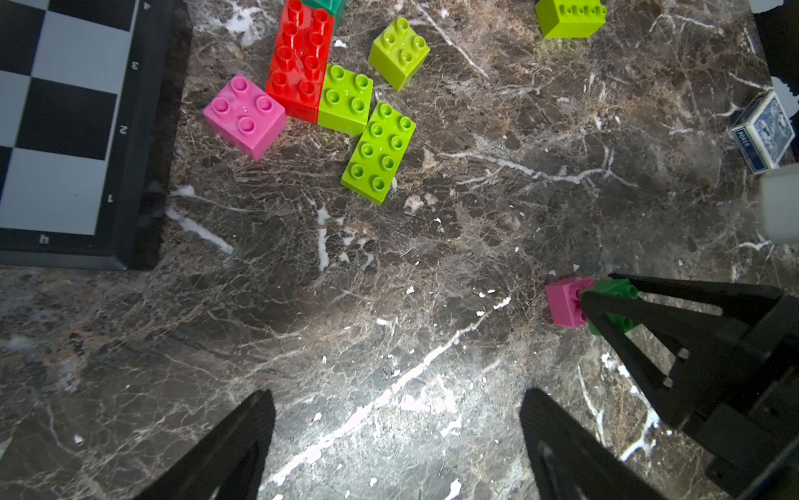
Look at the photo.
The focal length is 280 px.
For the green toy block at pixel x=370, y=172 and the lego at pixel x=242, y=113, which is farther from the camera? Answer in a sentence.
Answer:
Depth comparison of the green toy block at pixel x=370, y=172 and the lego at pixel x=242, y=113: the farther is the green toy block.
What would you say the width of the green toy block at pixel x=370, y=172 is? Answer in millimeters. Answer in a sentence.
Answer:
For the green toy block at pixel x=370, y=172, the width is 32 millimeters.
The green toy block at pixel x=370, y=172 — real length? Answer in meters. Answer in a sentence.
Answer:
The object referred to as the green toy block at pixel x=370, y=172 is roughly 0.065 meters long.
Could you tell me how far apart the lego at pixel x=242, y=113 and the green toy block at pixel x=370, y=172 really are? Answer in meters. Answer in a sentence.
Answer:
The vector from the lego at pixel x=242, y=113 to the green toy block at pixel x=370, y=172 has a length of 0.081 meters.
